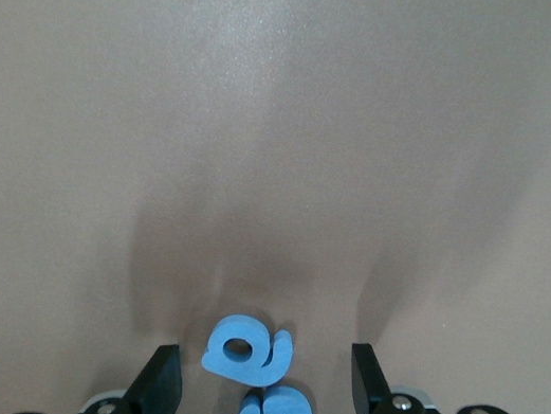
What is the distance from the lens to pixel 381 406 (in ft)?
0.36

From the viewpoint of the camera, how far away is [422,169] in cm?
16.0

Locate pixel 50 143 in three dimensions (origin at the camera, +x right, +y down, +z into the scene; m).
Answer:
(-0.083, -0.023, 0.154)

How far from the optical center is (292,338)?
16.7 cm

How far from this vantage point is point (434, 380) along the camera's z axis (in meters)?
0.17

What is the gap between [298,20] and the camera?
0.15 m

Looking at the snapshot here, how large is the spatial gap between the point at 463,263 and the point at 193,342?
115 mm

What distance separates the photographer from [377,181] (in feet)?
0.53

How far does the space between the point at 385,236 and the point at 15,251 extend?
0.14 metres

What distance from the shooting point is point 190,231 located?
160 mm

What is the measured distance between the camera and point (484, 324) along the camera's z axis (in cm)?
16.9

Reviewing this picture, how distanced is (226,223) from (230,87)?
5.2 centimetres

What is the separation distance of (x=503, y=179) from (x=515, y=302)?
2.09 inches

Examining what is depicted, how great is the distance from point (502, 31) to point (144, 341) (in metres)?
0.19

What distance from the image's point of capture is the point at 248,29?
15.1cm

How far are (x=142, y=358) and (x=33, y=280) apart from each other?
5.2 centimetres

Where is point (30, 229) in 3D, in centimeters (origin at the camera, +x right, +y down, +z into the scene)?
(-9.2, 0.8, 15.7)

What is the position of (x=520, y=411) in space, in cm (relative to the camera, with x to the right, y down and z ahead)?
(10.9, 9.1, 17.5)
